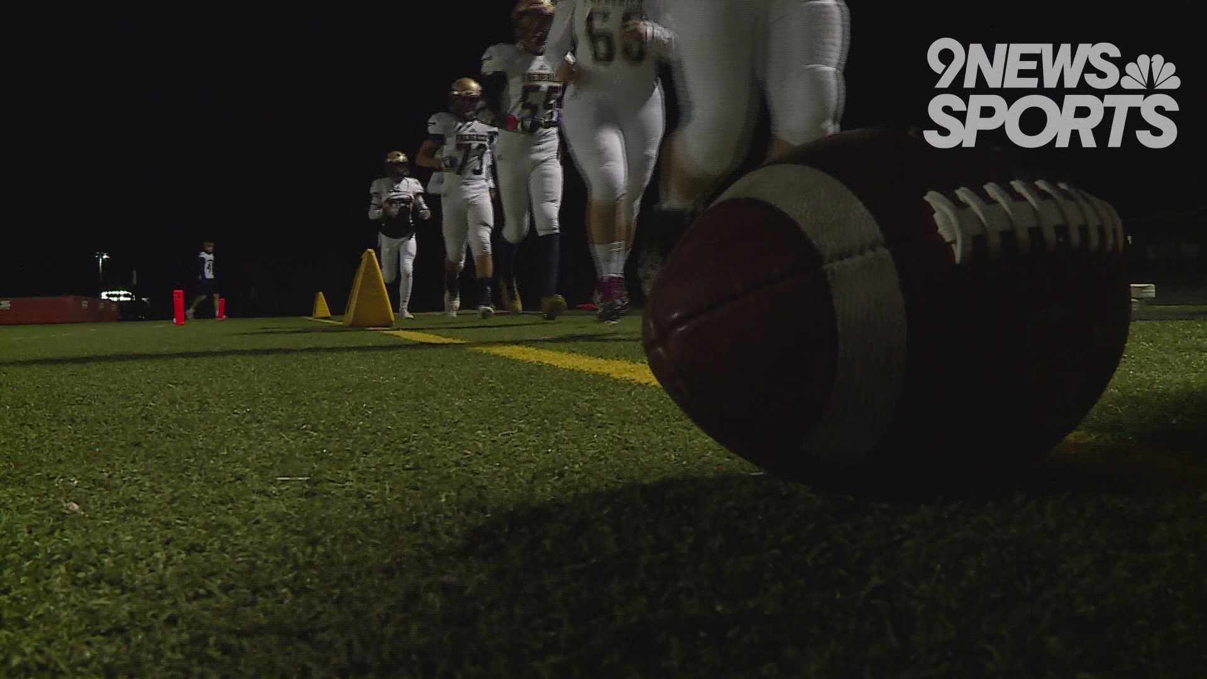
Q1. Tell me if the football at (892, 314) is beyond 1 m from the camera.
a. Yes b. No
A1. b. No

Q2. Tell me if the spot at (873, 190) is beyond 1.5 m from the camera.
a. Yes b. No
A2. b. No

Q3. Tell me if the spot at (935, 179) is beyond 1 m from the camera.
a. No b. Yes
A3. a. No

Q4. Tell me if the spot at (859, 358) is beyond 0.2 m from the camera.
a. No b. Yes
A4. b. Yes

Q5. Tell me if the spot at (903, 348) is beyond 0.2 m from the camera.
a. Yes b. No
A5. a. Yes

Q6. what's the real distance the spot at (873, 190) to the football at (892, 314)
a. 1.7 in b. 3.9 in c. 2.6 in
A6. c. 2.6 in

